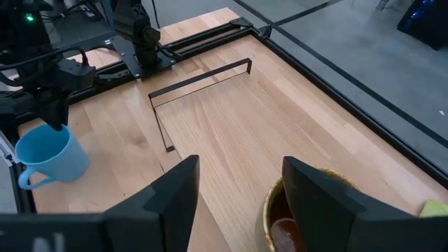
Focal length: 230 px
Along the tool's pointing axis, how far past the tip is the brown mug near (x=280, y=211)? 0.127 meters.
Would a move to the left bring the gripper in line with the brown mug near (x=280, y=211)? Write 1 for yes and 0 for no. 0
